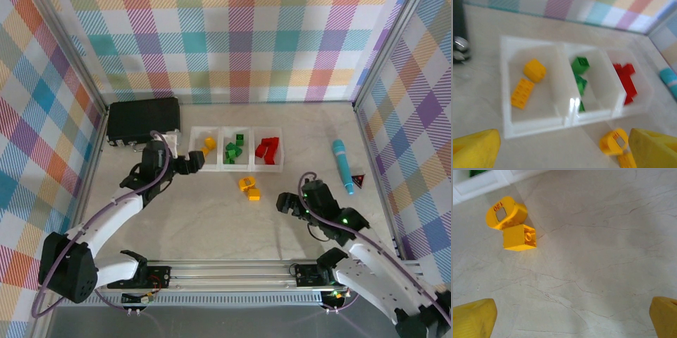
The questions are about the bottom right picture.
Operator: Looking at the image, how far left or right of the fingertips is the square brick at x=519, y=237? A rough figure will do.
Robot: left 8 centimeters
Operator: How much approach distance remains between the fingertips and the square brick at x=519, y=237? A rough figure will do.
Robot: 14 centimeters
